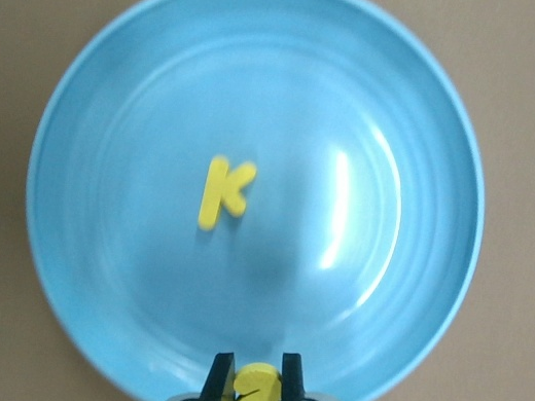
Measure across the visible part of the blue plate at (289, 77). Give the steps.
Real span ≈ 19.6 cm
Opposite edges: (27, 188), (482, 196)
Span in the image = √((482 - 27)² + (196 - 188)²) = 455 px
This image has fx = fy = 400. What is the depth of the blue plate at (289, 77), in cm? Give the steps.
Distance from the camera = focal length · real span / span in the image = 400 · 19.6 / 455 = 17.2 cm
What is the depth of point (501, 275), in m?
0.20
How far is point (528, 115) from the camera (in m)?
0.19
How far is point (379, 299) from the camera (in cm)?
19.2
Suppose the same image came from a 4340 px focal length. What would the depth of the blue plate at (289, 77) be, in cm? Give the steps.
Distance from the camera = focal length · real span / span in the image = 4340 · 19.6 / 455 = 187.0 cm
